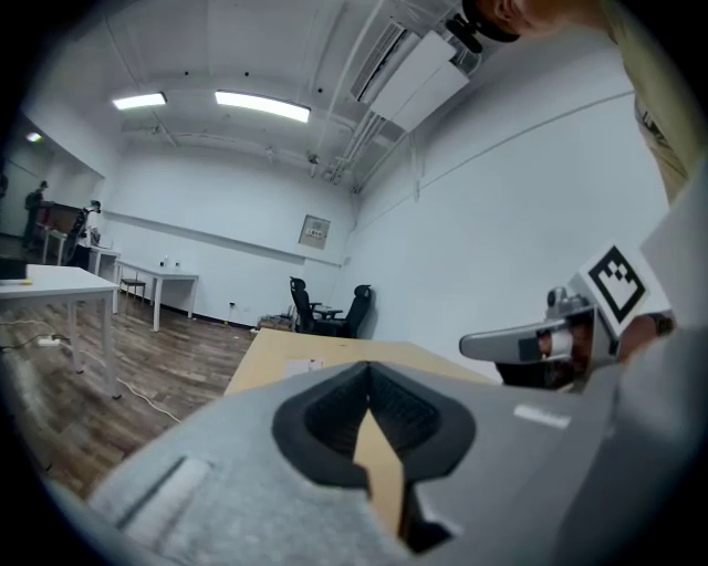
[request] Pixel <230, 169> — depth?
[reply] ~2.13m
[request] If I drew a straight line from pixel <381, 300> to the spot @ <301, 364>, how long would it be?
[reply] ~1.41m
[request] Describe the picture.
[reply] A fisheye view from a gripper with black fingers shows a light wooden table, a second device with a black-and-white marker, and a white-walled room with desks, black chairs and people in the background.
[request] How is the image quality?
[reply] Wide fisheye view with dark corners, slightly soft
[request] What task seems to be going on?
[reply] Someone seems to be handling gripper devices over a table, but no specific task is clear.
